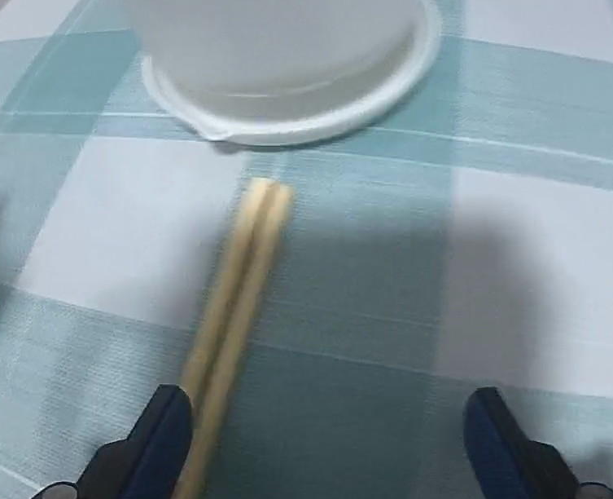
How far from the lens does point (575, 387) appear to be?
0.389ft

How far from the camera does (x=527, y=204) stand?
0.147 meters

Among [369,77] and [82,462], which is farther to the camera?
[369,77]

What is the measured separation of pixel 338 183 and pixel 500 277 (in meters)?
0.059

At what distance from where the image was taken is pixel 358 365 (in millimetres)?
132

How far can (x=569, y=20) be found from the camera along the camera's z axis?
0.611 feet

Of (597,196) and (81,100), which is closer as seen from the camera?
(597,196)

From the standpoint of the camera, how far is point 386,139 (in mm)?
166

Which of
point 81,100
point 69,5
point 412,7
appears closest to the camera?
point 412,7

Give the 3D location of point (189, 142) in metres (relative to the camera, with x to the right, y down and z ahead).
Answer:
(-0.043, -0.040, 0.179)

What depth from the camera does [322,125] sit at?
0.529 feet

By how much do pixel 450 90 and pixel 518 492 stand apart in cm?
14.1

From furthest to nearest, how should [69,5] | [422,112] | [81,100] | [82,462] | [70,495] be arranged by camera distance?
[69,5], [81,100], [422,112], [82,462], [70,495]

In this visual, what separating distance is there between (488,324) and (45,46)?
0.830 ft

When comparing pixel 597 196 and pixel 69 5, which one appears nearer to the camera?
pixel 597 196

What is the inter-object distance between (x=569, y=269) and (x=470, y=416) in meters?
0.059

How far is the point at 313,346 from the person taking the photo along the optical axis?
136mm

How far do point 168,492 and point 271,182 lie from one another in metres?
0.101

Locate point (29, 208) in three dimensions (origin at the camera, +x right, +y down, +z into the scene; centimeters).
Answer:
(-11.0, -1.7, 17.7)

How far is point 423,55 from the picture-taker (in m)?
0.164

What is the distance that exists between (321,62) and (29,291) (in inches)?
4.93

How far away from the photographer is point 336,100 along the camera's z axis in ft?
0.514

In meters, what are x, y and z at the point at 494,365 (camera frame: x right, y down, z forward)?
(0.050, 0.031, 0.126)
